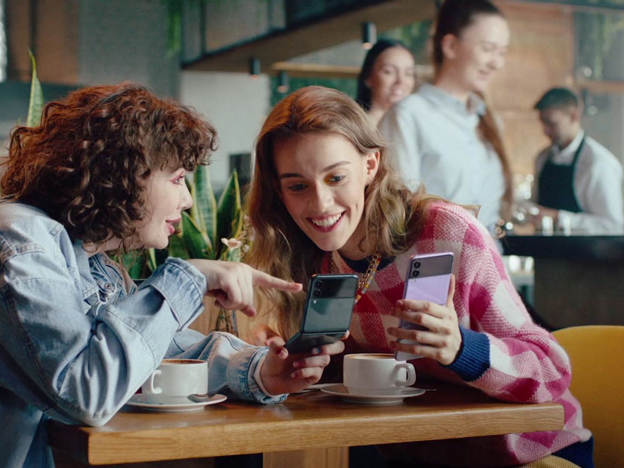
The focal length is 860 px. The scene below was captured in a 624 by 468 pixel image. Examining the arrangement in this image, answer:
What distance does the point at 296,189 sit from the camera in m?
1.66

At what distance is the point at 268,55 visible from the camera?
6613mm

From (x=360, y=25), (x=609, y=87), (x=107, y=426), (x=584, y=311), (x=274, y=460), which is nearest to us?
(x=107, y=426)

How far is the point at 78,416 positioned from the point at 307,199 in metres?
0.67

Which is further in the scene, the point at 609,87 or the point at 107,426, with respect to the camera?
the point at 609,87

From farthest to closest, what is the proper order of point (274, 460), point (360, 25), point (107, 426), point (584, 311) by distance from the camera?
point (360, 25) > point (584, 311) > point (274, 460) > point (107, 426)

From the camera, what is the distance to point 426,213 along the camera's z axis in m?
1.72

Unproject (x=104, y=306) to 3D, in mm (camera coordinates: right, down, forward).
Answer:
(-331, 115, 1356)

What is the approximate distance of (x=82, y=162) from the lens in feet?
4.16

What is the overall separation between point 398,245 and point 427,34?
3651mm

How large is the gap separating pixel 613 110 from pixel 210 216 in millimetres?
4758

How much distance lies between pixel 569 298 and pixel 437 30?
1.58 m

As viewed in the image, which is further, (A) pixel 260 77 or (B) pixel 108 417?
(A) pixel 260 77

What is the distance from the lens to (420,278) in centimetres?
130

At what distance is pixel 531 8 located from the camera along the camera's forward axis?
6.03 meters

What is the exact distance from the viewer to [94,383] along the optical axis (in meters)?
1.11

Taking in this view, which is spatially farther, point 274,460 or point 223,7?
point 223,7

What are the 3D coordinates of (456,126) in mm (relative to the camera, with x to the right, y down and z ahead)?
(735, -550, 4422)

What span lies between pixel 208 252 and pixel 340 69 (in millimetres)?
4303

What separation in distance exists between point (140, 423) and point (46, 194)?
1.26 ft

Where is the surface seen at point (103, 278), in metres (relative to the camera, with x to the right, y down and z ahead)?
(-0.37, 0.08, 1.51)

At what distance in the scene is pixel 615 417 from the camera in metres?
1.84

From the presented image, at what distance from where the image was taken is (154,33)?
697 cm
